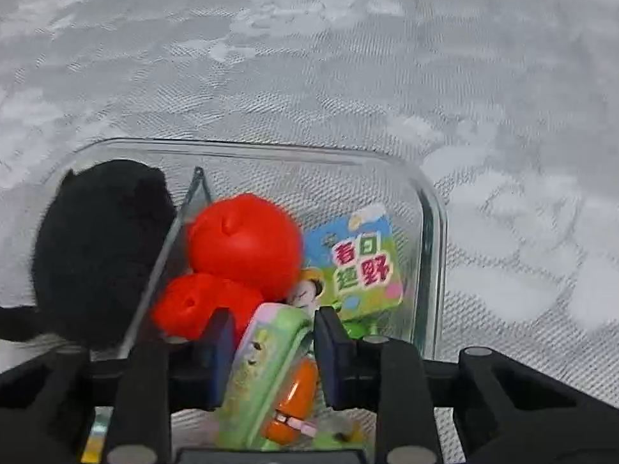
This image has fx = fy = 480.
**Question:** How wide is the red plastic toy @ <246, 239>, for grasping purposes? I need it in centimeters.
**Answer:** 4.9

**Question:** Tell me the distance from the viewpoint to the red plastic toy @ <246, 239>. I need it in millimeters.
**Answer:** 191

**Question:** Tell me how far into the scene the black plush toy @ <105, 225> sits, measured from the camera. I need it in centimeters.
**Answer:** 19.0

